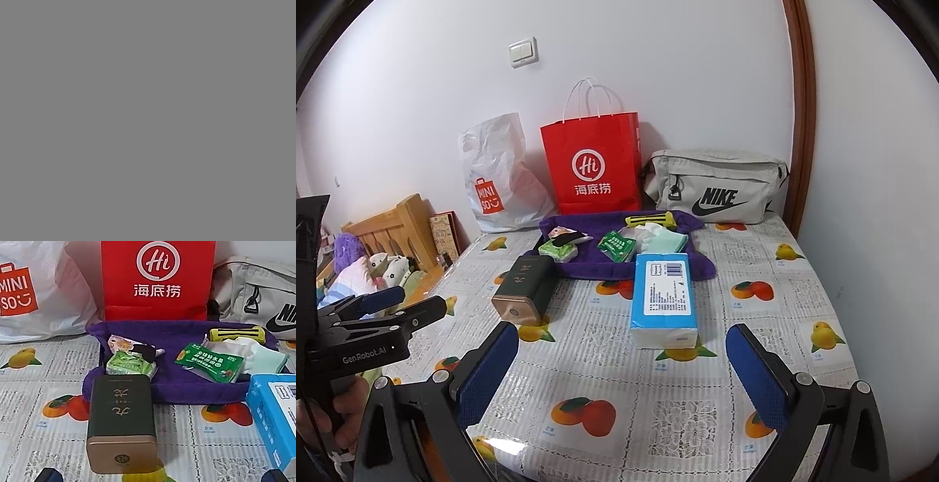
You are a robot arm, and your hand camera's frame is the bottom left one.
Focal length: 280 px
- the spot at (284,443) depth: 30.5 centimeters
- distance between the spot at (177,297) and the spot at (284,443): 37.9 centimeters
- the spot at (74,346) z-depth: 55.5 centimeters
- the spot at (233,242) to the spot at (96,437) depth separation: 34.1 centimeters
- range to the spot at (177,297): 58.3 centimeters
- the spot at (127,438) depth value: 29.9 centimeters
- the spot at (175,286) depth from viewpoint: 56.9 centimeters
